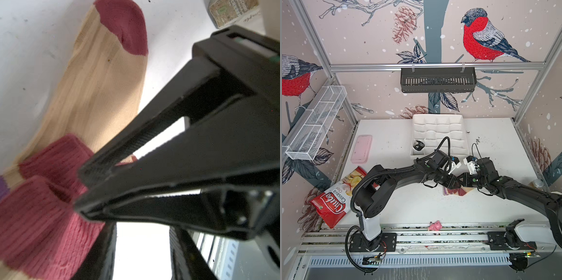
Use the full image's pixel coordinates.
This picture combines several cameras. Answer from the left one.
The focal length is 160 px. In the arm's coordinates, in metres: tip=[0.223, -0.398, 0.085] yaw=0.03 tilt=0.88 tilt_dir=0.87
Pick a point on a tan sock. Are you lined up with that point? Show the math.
Tan sock: pixel (96, 88)
Where the gripper would land if it went straight down: (92, 200)
Error right in the image ≈ -0.002 m
Error up in the image ≈ 0.095 m
Image right, in the arm's axes = (cos(yaw), sin(yaw)) = (cos(0.03), sin(0.03)) = (1.000, 0.030)
Image up, in the arm's axes = (-sin(yaw), cos(yaw)) = (-0.030, 1.000)
Move = error right × image right + error up × image up = -0.002 × (1.000, 0.030) + 0.095 × (-0.030, 1.000) = (-0.005, 0.095) m
Goal = tip + move = (0.223, -0.398) + (-0.005, 0.095) = (0.218, -0.303) m
Distance to move = √((-0.005)² + 0.095²) = 0.095 m
Lined up (within 0.02 m)? 0.095 ≥ 0.02, so no
